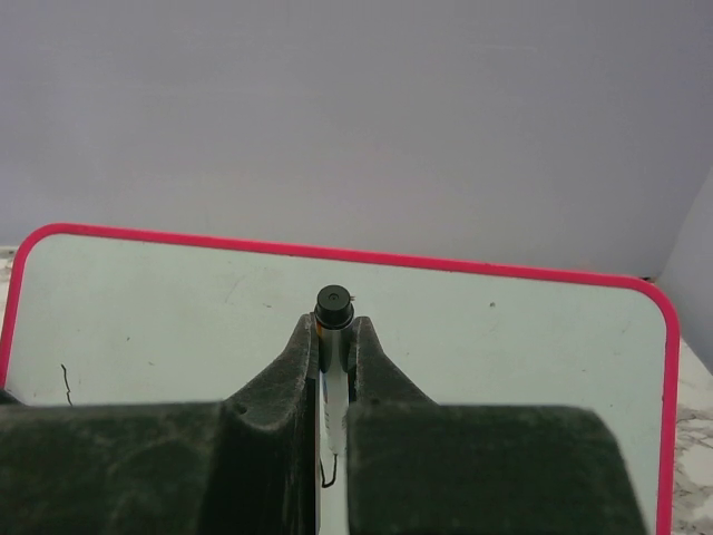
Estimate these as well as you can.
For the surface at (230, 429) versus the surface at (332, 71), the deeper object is the surface at (332, 71).
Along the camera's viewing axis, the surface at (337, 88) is 525 mm out.
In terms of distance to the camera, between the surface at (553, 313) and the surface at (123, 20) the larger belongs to the surface at (123, 20).
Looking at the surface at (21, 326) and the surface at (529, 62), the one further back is the surface at (529, 62).
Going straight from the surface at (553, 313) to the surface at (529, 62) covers 398 mm.
